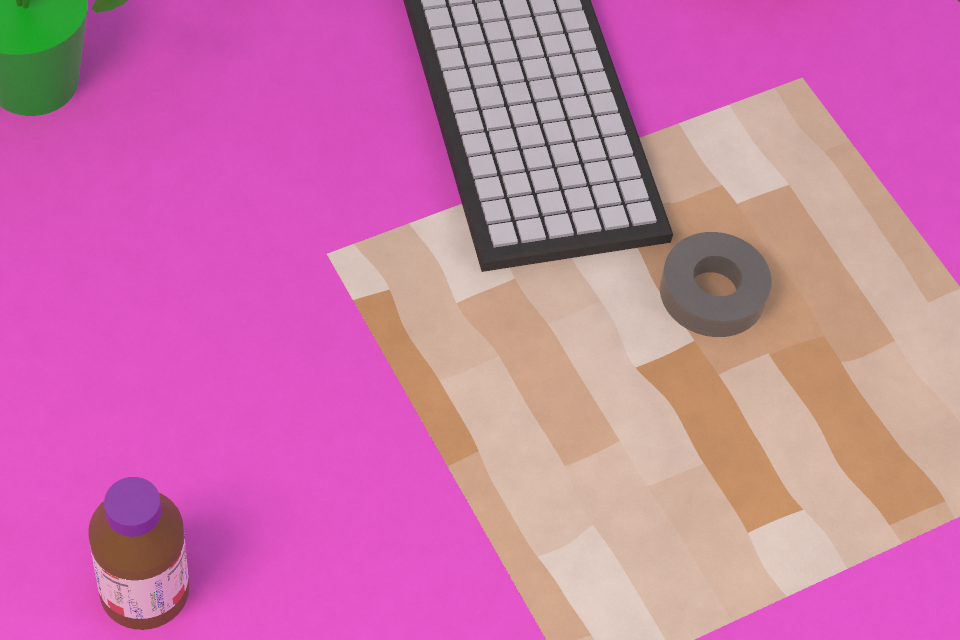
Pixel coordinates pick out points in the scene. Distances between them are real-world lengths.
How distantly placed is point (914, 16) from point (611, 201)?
0.30m

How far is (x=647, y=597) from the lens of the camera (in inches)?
48.08

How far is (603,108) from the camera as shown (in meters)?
1.41

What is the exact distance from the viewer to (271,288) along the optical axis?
4.342 feet

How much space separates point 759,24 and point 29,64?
1.704ft

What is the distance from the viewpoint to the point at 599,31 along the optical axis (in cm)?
144.7

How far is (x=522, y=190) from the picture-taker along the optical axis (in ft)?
4.46

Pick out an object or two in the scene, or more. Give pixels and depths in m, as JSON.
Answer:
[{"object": "keyboard", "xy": [536, 130], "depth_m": 1.389}]

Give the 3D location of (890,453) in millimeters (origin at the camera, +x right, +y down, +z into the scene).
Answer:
(258, 84, 1289)

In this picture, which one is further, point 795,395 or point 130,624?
point 795,395

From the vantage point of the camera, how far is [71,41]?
133.2cm

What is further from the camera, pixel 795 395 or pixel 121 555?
pixel 795 395

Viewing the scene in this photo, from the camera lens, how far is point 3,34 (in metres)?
1.32

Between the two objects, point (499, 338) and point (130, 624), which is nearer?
point (130, 624)

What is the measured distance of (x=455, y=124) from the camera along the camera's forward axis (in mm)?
1391

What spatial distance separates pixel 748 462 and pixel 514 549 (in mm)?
161

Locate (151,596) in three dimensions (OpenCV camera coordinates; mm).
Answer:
(-185, 155, 1153)

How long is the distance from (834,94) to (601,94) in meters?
0.17
